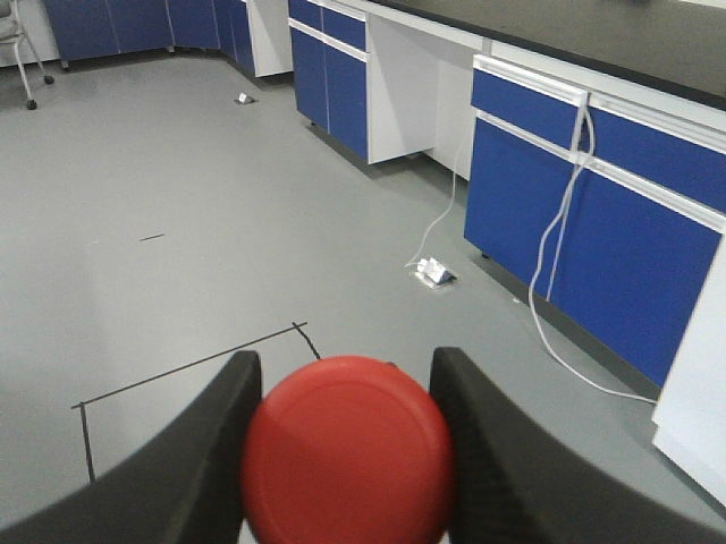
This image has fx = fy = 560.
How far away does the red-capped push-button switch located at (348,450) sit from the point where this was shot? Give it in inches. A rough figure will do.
It's 4 in away.
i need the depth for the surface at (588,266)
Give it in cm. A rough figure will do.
Depth: 140 cm.
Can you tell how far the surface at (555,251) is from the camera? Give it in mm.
Its depth is about 1492 mm.
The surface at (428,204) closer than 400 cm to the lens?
Yes.
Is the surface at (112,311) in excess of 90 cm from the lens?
Yes.
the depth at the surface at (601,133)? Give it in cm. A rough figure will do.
It's about 125 cm away.
